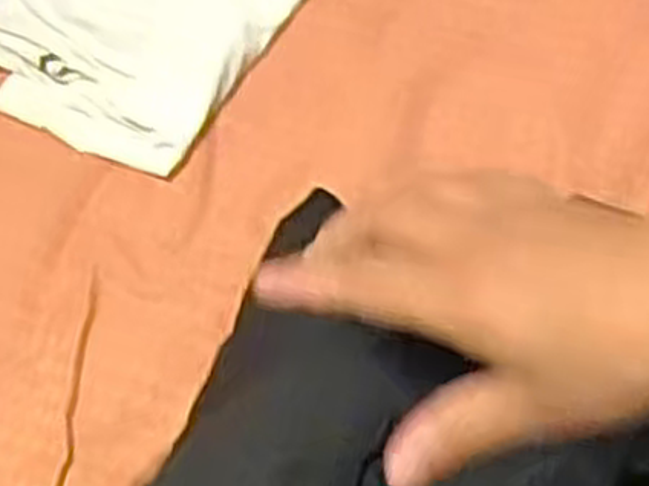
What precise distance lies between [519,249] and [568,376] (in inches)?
1.73

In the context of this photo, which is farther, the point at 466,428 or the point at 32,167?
the point at 32,167

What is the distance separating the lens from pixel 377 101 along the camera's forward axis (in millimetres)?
740

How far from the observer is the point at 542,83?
74.9 cm

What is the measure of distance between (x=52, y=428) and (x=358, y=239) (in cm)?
30.3

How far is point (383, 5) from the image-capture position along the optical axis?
784 millimetres

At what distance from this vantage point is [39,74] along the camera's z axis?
736 millimetres

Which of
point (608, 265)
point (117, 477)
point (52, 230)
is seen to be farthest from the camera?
point (52, 230)

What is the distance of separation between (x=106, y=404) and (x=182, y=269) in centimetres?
9.0

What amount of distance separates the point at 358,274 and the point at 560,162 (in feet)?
1.17

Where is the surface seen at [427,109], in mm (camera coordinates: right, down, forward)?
(65, -84, 742)

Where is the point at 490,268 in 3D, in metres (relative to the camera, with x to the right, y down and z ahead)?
(0.052, 0.008, 0.371)

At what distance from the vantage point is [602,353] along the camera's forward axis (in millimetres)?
350

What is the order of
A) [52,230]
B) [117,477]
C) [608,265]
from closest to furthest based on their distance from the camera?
[608,265], [117,477], [52,230]

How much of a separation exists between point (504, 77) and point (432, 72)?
0.05 metres

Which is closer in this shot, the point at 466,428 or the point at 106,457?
the point at 466,428

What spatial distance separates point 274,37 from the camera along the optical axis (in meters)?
0.76

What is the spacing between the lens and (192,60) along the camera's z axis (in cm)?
73.5

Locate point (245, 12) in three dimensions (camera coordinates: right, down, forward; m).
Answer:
(-0.051, -0.148, 0.752)

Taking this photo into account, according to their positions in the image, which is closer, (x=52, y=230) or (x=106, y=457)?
(x=106, y=457)

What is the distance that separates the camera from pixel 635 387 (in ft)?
1.14

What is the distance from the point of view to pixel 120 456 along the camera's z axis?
2.088 ft

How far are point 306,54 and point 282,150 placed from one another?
0.246 feet
